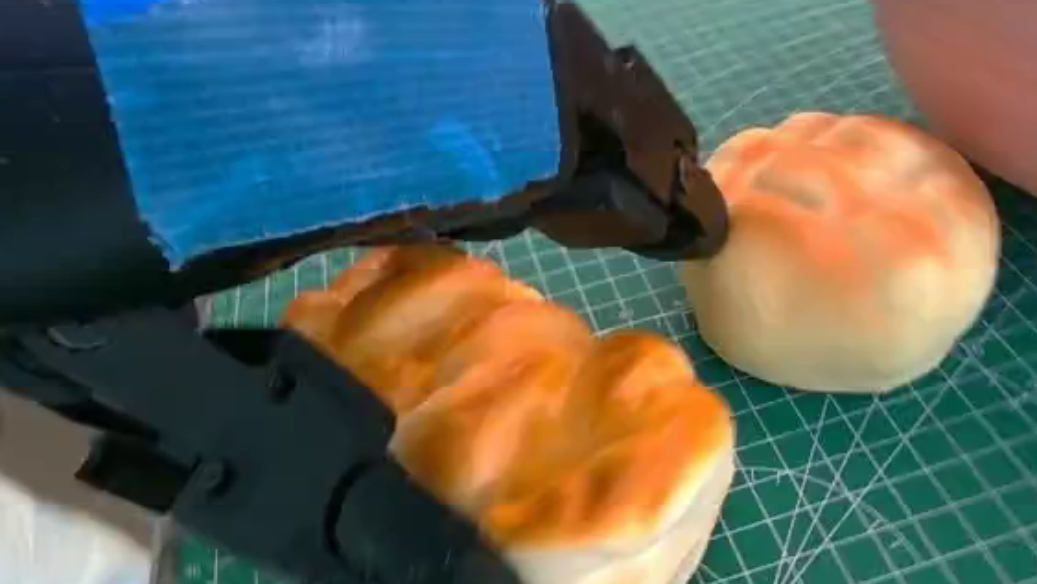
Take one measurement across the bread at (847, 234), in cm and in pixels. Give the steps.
Real size ≈ 6.9 cm
Opposite edges: (808, 389), (877, 116)
Size in the image = sqrt((877 - 808)^2 + (389 - 116)^2) = 282 px
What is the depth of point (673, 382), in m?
0.133
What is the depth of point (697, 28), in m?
0.319
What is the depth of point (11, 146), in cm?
5.0
